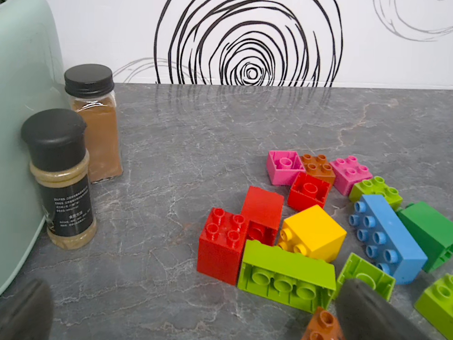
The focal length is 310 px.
Query: Which appears later when sweeping across the photo from right to left, the dark green brick at (432, 233) or the lime oblong brick at (286, 274)?
Result: the lime oblong brick
Query: Suppose the dark green brick at (432, 233) was the goal and the gripper had been traveling to the right as the camera sees it. Has it stopped short or overshot?
Result: stopped short
